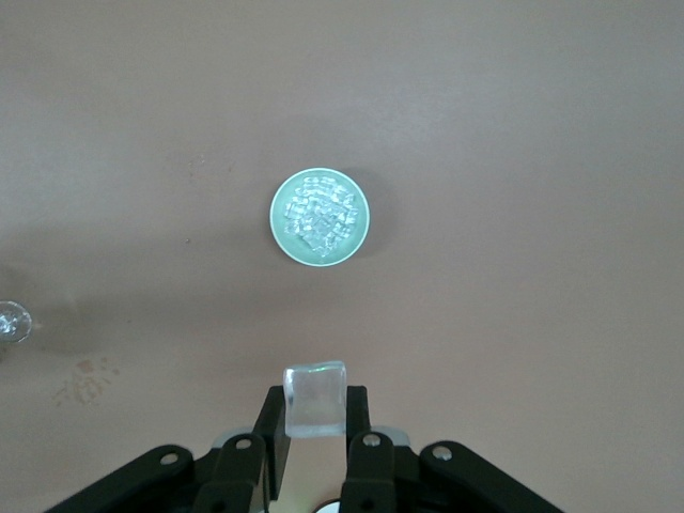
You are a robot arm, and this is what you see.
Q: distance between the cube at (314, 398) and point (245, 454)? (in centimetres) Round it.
5
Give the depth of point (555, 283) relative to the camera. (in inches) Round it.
25
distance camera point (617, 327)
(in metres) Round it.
0.64
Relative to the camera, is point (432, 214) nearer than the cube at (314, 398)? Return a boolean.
false
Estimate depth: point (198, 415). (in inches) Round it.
27
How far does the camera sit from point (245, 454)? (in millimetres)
111
